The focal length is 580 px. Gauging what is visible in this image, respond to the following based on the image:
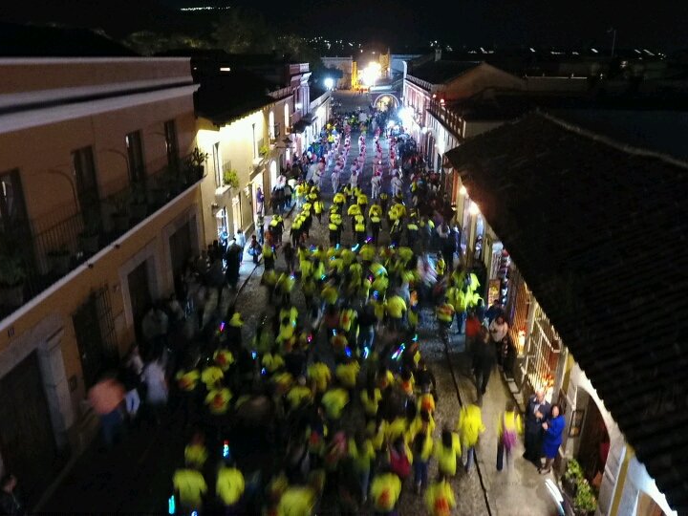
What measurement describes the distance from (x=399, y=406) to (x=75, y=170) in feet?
24.9

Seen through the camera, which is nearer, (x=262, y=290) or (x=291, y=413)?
(x=291, y=413)

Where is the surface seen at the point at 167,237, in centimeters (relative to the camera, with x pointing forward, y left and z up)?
(1545, 468, 55)

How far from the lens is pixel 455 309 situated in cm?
1466

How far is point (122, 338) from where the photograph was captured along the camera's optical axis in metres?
13.1

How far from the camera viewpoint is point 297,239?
65.8ft

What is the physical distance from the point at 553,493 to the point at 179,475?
5805 millimetres

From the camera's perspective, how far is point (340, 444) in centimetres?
888

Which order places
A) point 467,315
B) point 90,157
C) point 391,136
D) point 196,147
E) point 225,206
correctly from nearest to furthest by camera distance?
point 90,157 → point 467,315 → point 196,147 → point 225,206 → point 391,136

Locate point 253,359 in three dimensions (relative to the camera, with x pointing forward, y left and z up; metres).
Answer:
(12.00, 1.87, -2.11)

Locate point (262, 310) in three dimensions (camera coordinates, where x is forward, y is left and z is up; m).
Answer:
(16.56, 2.33, -1.49)

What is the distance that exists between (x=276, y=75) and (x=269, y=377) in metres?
27.0

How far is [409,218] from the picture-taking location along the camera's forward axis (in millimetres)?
20798

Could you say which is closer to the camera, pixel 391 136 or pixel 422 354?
pixel 422 354

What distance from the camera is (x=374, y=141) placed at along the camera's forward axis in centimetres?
4750

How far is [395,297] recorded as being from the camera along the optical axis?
13.6 meters

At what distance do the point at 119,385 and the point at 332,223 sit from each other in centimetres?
1037

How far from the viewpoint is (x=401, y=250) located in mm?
16698

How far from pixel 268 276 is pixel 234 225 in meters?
7.33

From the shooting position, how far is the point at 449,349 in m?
14.5

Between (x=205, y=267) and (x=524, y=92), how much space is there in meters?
23.1

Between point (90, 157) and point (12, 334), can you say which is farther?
point (90, 157)

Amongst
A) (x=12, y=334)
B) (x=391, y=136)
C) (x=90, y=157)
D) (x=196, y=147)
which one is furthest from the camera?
(x=391, y=136)
